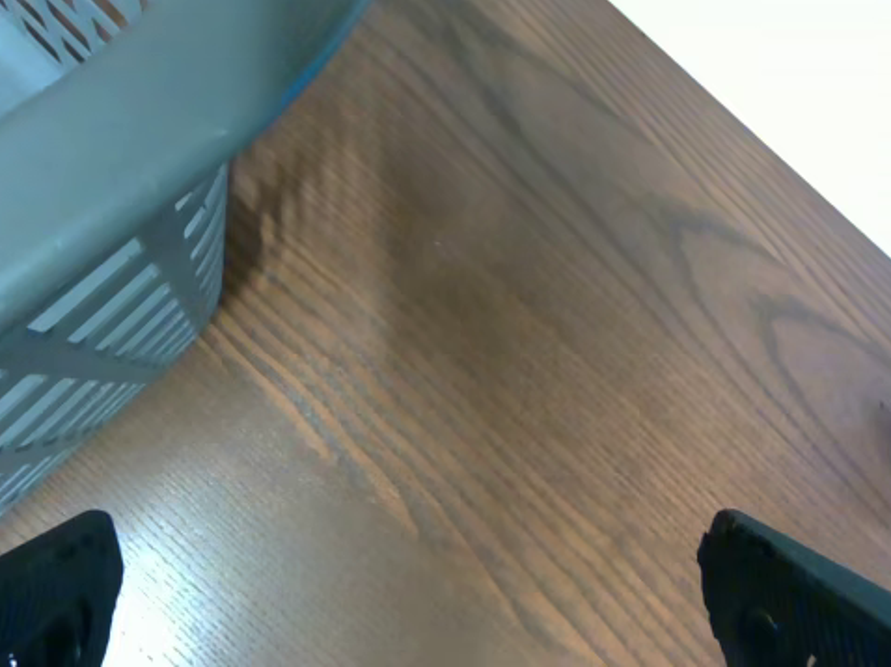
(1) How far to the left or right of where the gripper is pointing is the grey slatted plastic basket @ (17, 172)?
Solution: Left: 5.1 cm
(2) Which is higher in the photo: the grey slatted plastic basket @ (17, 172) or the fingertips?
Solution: The grey slatted plastic basket @ (17, 172)
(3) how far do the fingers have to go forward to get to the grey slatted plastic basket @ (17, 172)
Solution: ~1.1 cm
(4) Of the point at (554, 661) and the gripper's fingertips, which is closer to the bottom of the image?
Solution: The point at (554, 661)
